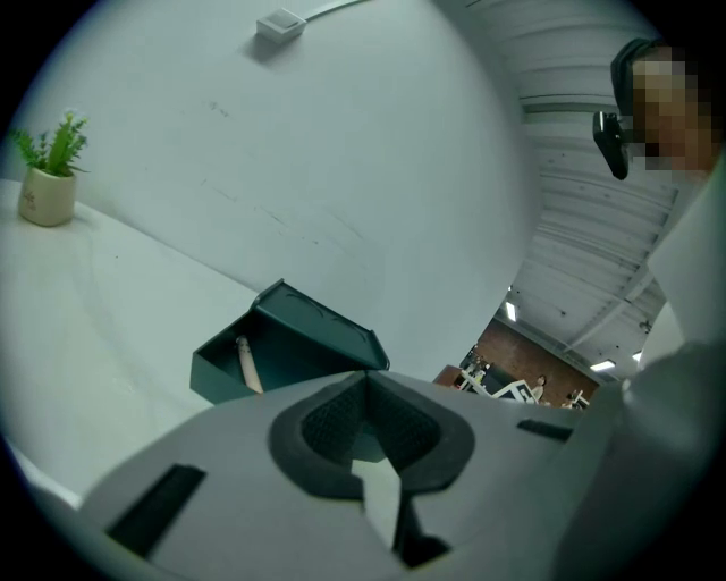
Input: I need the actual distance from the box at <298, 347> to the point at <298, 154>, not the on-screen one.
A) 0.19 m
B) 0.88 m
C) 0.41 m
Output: C) 0.41 m
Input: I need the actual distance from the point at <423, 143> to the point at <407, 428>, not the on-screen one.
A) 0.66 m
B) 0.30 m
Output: A) 0.66 m
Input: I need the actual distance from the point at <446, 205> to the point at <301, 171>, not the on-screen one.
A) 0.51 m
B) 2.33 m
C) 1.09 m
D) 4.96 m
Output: A) 0.51 m
